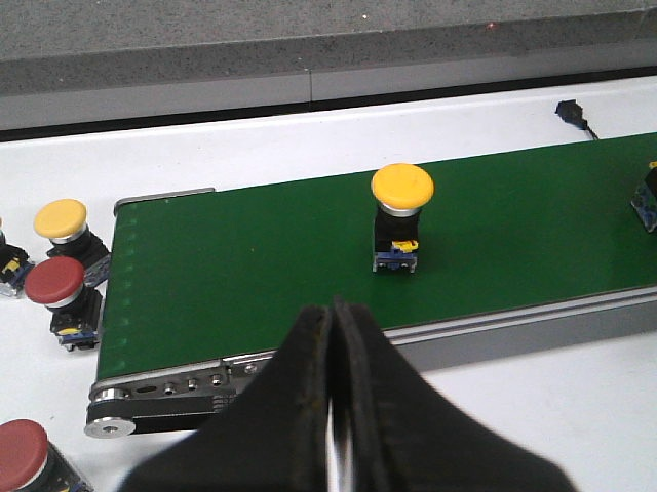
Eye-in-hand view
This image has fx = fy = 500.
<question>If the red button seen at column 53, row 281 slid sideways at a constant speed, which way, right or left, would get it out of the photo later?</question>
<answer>right</answer>
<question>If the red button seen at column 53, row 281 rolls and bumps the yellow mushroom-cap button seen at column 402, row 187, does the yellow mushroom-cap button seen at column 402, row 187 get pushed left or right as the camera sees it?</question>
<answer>right</answer>
